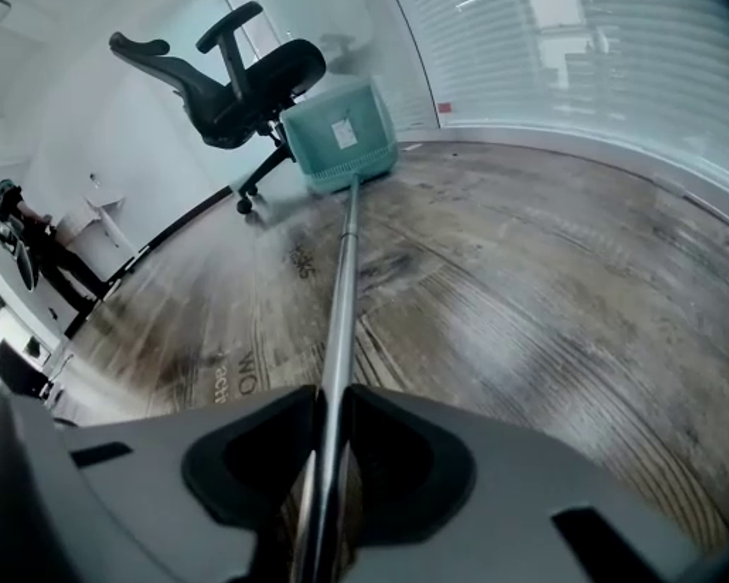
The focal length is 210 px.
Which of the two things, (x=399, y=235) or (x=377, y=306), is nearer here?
(x=377, y=306)

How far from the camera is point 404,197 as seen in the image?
0.345 m

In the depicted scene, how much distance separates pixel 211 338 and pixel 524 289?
35.4 centimetres

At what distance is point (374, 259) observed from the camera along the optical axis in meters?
0.249

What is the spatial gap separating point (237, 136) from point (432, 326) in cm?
104.3

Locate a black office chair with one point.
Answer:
[234, 71]

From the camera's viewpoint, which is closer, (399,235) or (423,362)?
(423,362)

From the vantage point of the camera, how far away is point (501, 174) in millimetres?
305

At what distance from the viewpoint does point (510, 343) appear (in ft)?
0.442

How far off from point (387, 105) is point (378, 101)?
0.422 meters

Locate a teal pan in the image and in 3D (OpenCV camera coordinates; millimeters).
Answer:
[340, 139], at (-50, -363, 439)

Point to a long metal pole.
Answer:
[340,295]

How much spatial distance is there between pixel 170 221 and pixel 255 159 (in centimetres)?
123.1

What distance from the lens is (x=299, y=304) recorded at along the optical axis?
23.5 cm

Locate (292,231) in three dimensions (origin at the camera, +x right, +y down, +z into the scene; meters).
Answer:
(-0.145, -0.122, 0.405)

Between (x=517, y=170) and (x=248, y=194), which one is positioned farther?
(x=248, y=194)

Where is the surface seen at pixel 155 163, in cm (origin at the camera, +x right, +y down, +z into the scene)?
(-215.4, -134.6, 138.3)

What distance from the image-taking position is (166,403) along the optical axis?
17.9 cm

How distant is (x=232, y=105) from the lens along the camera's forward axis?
0.509 metres

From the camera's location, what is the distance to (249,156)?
189.5 cm
